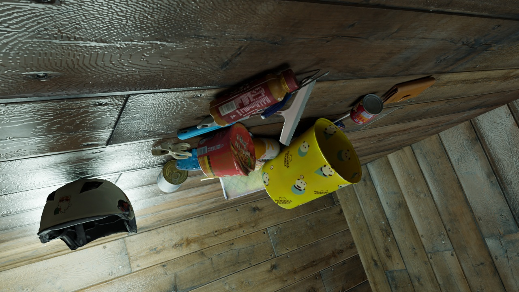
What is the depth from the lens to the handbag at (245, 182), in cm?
136.7
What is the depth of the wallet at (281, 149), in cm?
130.9
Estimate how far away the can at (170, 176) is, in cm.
112.6
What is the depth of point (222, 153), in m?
0.894
